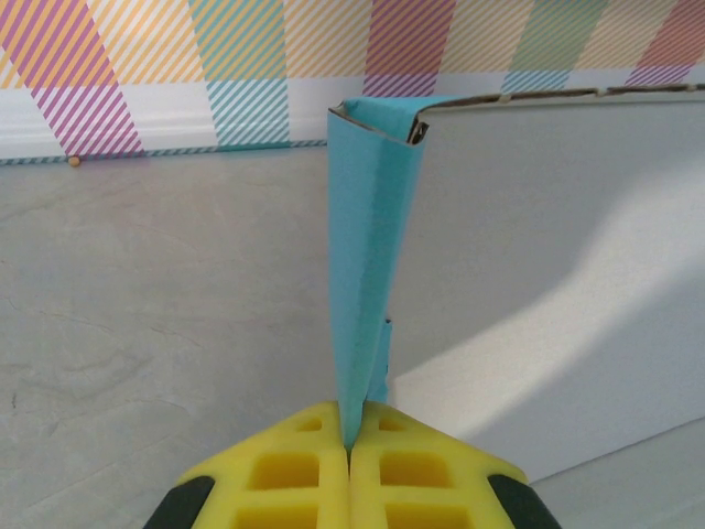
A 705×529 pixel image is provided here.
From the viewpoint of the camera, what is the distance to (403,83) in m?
0.505

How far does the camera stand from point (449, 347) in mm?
113

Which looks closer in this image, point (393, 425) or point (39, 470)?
point (393, 425)

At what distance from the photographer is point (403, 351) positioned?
108mm

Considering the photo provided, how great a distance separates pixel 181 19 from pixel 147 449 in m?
0.383

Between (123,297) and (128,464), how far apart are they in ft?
0.490

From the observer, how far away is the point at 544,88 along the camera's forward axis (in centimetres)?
54.6

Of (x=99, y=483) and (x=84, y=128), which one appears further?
(x=84, y=128)

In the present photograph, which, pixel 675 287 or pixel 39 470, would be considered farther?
pixel 39 470

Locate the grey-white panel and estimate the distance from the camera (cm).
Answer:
(551, 276), 10.8 cm

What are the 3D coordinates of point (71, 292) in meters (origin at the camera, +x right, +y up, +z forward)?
(-0.256, -0.025, 0.399)

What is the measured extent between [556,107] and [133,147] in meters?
0.529

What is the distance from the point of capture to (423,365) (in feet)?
0.372

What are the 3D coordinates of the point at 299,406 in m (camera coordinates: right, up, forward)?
(-0.039, -0.116, 0.358)

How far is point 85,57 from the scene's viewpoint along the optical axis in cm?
42.0

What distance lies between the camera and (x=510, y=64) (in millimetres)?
509

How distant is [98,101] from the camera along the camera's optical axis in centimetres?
46.0

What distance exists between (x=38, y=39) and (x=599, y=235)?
50.1 cm
